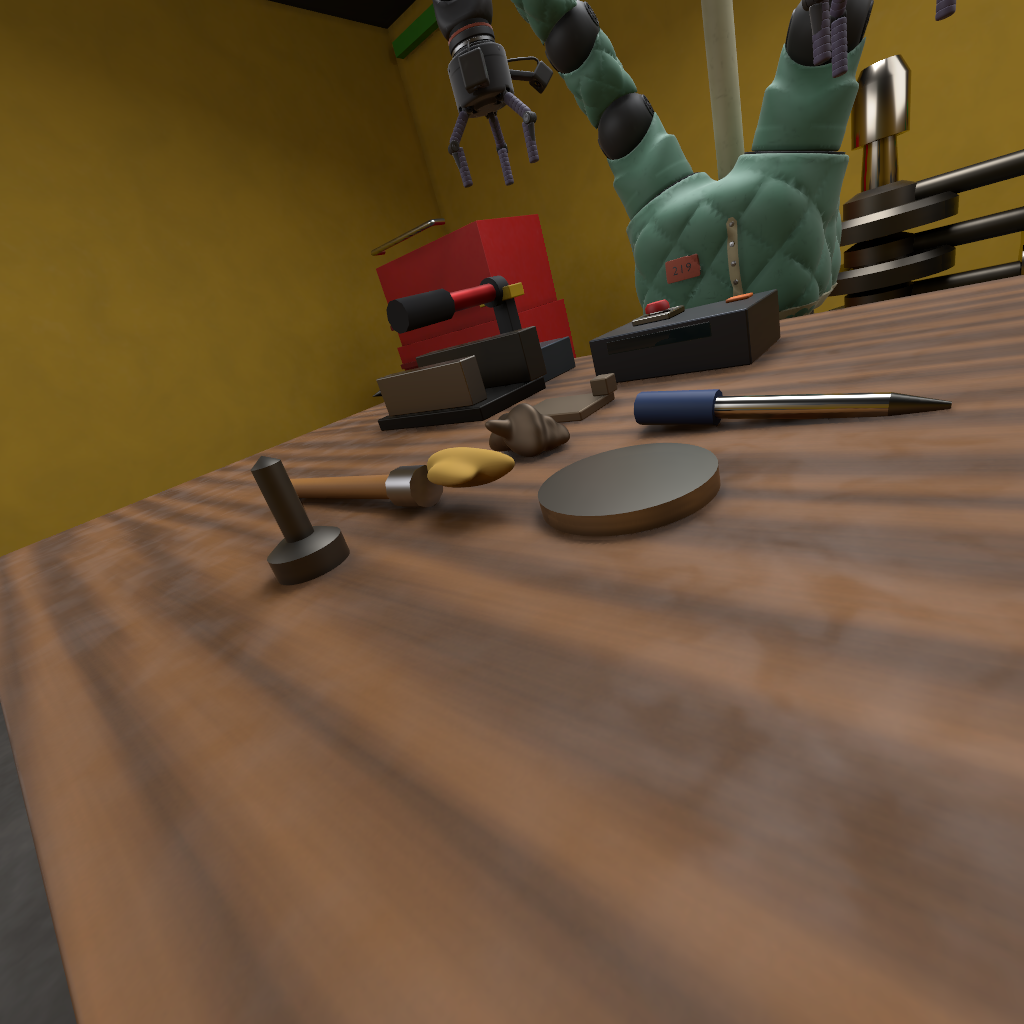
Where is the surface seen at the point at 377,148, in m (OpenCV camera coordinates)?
(-1.109, -2.998, 4.078)

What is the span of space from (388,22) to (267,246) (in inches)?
90.18

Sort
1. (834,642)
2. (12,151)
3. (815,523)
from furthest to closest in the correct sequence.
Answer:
(12,151) → (815,523) → (834,642)

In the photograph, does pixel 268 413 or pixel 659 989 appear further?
pixel 268 413

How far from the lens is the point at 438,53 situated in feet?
12.88

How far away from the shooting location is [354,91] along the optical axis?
3901mm

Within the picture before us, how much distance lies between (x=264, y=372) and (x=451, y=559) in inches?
148.99

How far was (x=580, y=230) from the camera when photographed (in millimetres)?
3888

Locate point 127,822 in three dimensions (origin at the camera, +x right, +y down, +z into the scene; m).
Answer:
(-0.128, 0.103, 0.164)

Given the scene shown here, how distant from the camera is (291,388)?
143.50 inches

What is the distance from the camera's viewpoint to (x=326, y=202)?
3.77 m

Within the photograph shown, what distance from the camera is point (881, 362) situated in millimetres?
391

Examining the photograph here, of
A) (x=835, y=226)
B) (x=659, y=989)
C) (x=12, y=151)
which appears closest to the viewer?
(x=659, y=989)

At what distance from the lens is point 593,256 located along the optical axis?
154.33 inches

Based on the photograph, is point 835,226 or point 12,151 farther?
point 12,151

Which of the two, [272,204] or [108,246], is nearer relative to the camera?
[108,246]

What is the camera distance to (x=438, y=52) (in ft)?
12.87

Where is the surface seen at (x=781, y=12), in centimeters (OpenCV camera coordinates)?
(146.5, -271.5, 268.7)

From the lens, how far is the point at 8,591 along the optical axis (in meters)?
0.49

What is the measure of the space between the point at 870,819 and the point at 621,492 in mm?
181

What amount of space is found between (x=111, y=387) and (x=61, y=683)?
3418 millimetres

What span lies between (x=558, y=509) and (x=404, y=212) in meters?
4.90

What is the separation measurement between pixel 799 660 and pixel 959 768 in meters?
0.04
